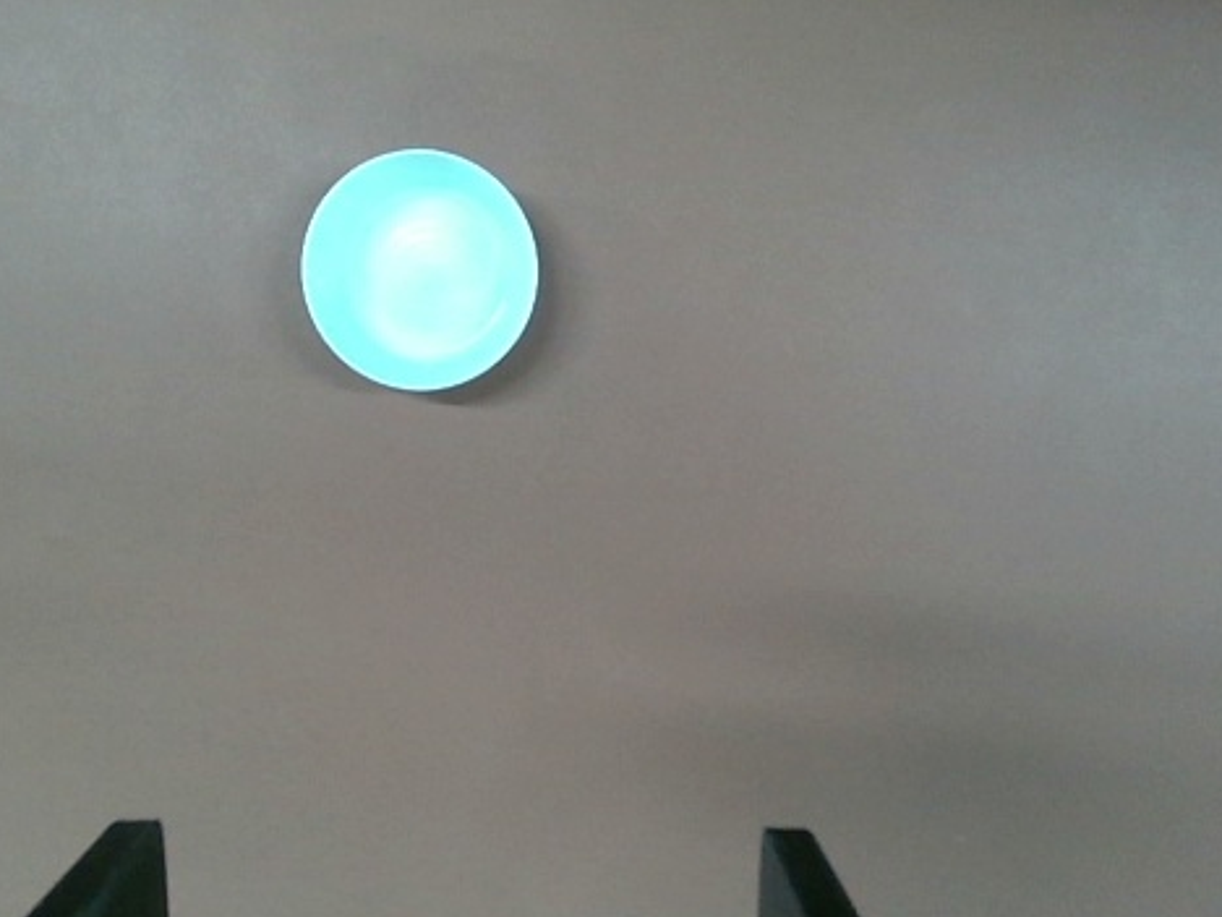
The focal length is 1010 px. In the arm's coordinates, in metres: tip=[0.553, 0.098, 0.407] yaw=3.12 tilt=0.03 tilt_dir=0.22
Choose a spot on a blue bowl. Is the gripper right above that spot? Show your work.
Blue bowl: pixel (419, 257)
Spot straight below the gripper: (533, 499)
Gap right in the picture ≈ -0.060 m
Gap up in the picture ≈ 0.135 m
Picture right, in the arm's axes = (cos(yaw), sin(yaw)) = (cos(3.12), sin(3.12)) = (-1.000, 0.022)
Picture up, in the arm's axes = (-sin(yaw), cos(yaw)) = (-0.022, -1.000)
Move = gap right × picture right + gap up × picture up = -0.060 × (-1.000, 0.022) + 0.135 × (-0.022, -1.000) = (0.057, -0.136) m
New position = tip + move = (0.553, 0.098) + (0.057, -0.136) = (0.610, -0.038) m
Length of the move = √(0.057² + (-0.136)²) = 0.147 m
Lined up (within 0.02 m)? 0.147 ≥ 0.02, so no
